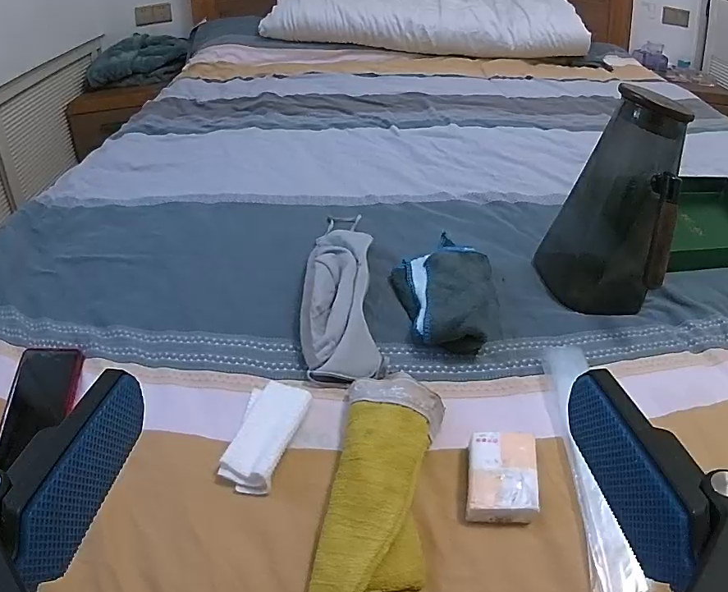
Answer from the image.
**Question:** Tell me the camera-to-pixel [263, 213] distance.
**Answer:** 69.7 cm

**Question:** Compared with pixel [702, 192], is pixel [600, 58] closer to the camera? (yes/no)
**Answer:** No

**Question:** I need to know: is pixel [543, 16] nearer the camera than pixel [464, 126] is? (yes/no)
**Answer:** No

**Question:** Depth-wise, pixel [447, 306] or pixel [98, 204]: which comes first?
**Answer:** Pixel [447, 306]

